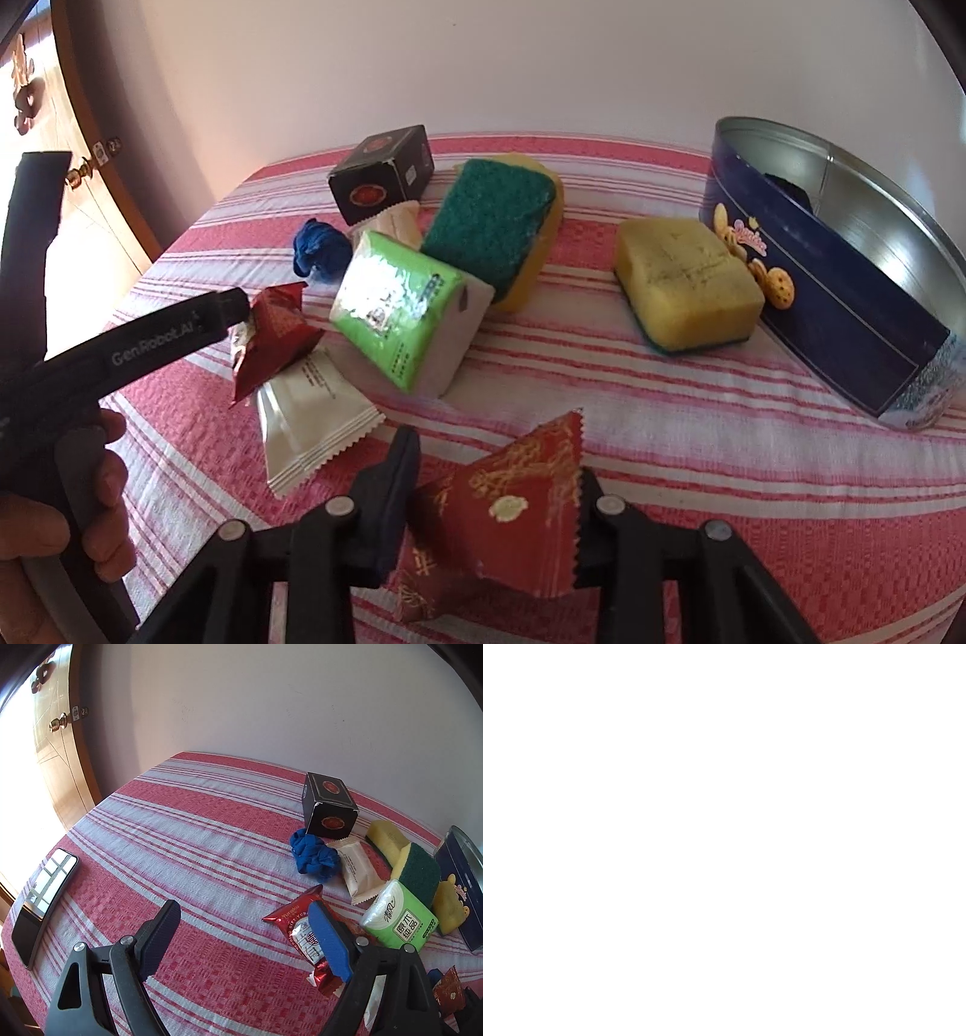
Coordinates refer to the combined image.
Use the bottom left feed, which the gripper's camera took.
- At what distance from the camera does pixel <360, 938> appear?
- 2.7 inches
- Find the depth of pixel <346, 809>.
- 6.9 inches
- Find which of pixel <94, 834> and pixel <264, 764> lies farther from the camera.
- pixel <264, 764>
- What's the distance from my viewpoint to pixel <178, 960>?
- 4.4 inches
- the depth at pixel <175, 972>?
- 4.1 inches
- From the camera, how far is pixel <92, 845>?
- 7.1 inches
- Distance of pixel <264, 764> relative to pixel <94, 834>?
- 13.5 inches
